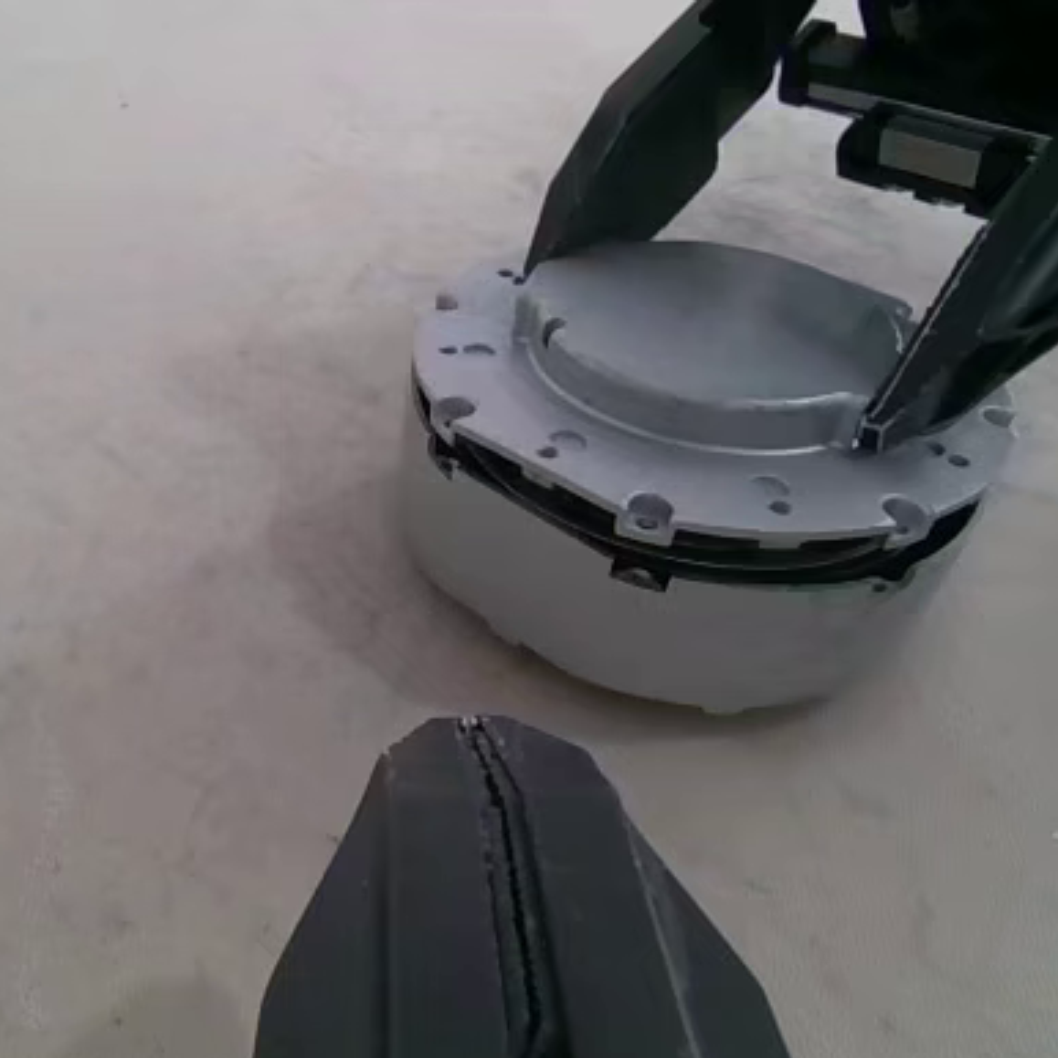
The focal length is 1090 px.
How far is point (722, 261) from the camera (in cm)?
19.2
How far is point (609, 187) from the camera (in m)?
0.193
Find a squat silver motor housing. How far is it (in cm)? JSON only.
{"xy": [640, 491], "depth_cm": 14.8}
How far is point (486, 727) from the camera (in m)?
0.091
